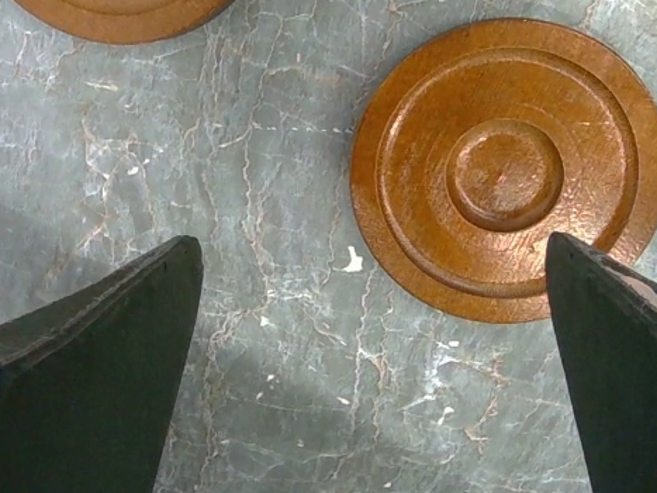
Q1. Fingertips: closer than 4 cm to the brown coaster near 511,150?
A1. no

